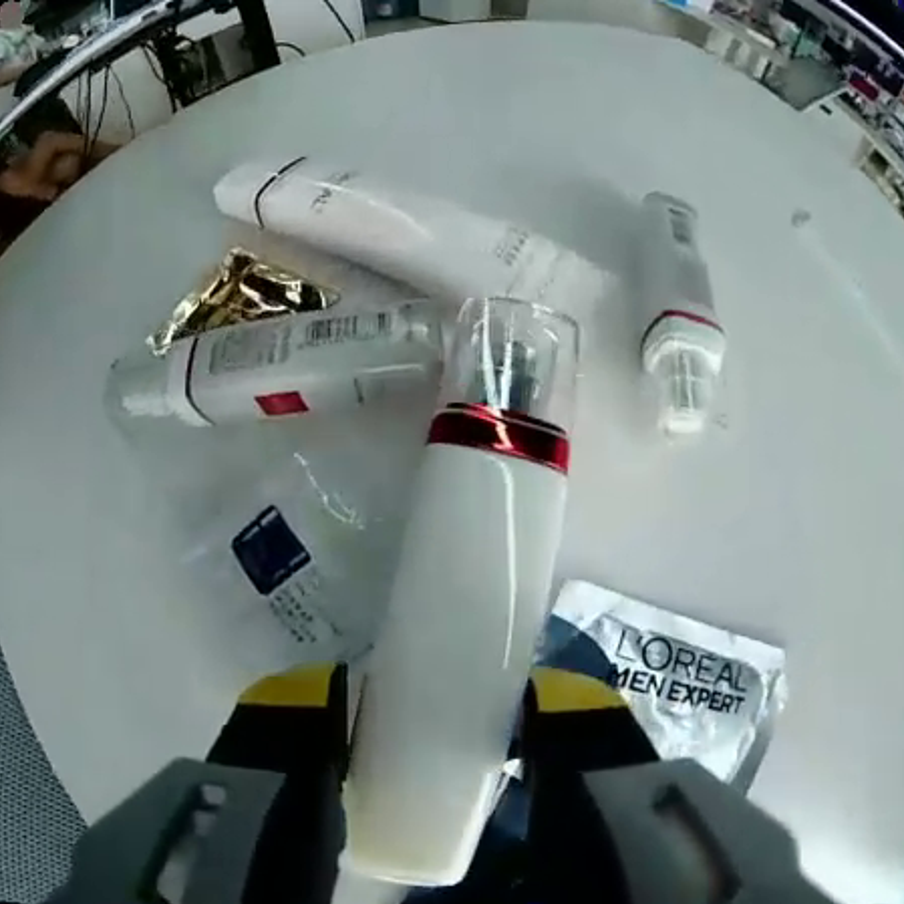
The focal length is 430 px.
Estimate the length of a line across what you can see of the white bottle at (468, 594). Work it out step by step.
True size ≈ 3.6 cm
Opposite edges: (395, 576), (543, 613)
Apparent size = √((543 − 395)² + (613 − 576)²) = 153 px
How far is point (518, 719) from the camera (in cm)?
8.8
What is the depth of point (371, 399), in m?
0.125
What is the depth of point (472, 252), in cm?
13.8
